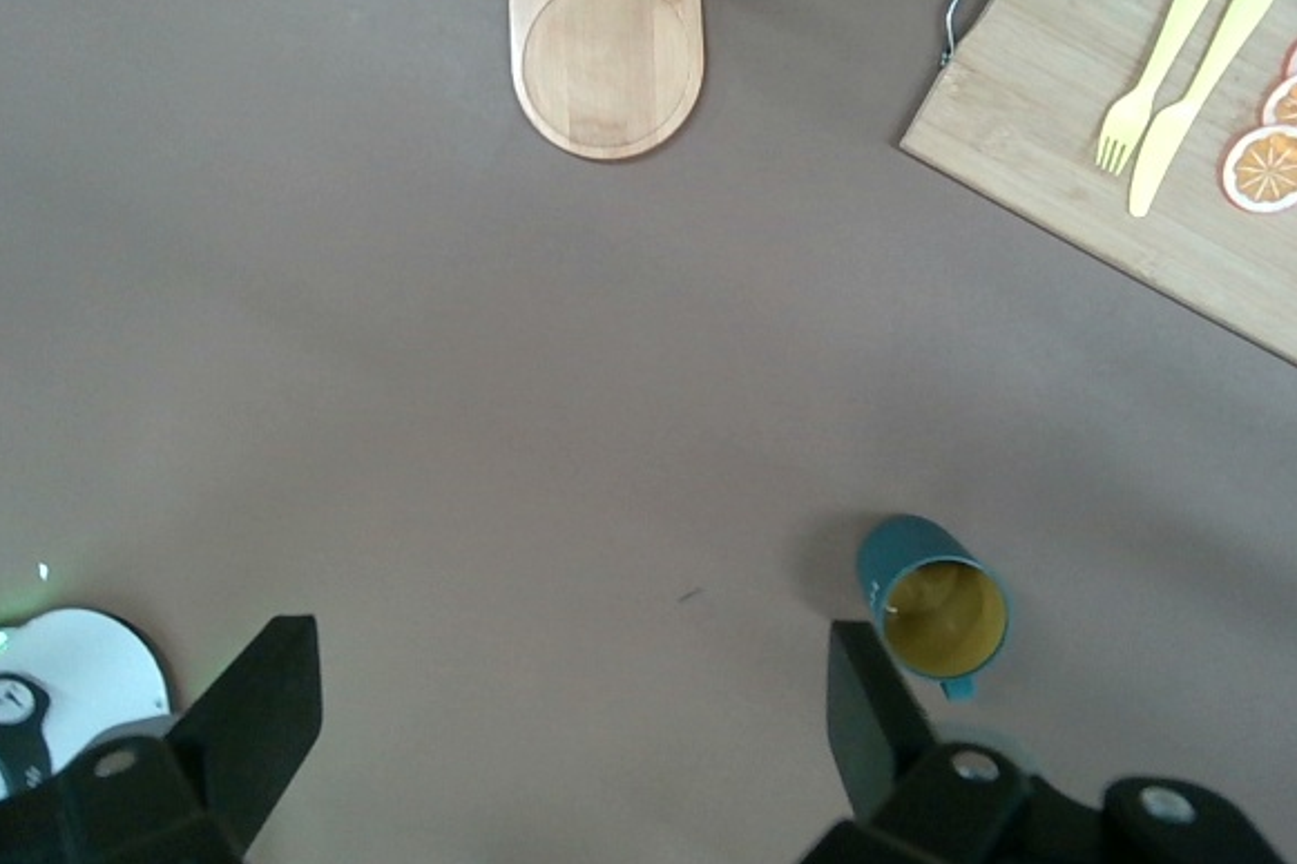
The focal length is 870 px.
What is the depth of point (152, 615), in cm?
69.1
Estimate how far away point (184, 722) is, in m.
0.117
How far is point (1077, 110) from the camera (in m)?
0.584
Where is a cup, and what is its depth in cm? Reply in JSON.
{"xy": [940, 606], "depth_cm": 59.0}
